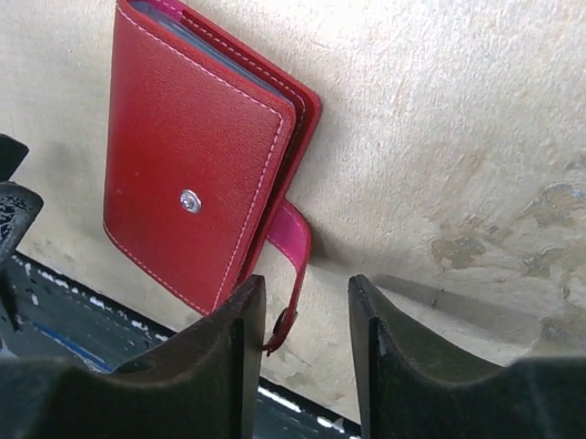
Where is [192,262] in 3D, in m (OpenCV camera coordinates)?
(-0.039, 0.017, 0.171)

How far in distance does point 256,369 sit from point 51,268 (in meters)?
0.251

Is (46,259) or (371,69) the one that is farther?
(46,259)

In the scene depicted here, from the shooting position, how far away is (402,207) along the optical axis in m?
0.135

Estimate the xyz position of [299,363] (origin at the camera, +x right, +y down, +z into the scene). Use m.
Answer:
(0.003, 0.066, 0.197)

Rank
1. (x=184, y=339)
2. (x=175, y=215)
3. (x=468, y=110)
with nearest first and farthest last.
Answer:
(x=184, y=339)
(x=468, y=110)
(x=175, y=215)

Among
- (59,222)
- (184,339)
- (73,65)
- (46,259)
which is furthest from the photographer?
(46,259)

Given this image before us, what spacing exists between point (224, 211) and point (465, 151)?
0.079 meters

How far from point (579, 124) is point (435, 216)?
0.146ft

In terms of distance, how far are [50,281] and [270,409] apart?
182 mm

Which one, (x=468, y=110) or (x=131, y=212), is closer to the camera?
(x=468, y=110)

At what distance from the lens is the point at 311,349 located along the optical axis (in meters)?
0.188

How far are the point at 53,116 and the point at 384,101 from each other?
0.560 feet

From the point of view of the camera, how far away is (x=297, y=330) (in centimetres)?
18.8

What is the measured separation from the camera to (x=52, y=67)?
201mm

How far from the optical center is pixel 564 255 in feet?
0.375

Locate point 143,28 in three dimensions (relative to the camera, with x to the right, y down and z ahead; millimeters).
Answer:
(-44, -56, 132)

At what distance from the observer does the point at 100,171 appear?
0.710ft

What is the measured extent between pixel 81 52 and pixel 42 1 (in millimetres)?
25

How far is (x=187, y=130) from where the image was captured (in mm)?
141

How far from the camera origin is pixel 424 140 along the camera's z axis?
122mm

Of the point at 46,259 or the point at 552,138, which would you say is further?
the point at 46,259

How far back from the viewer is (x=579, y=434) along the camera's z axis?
2.9 cm
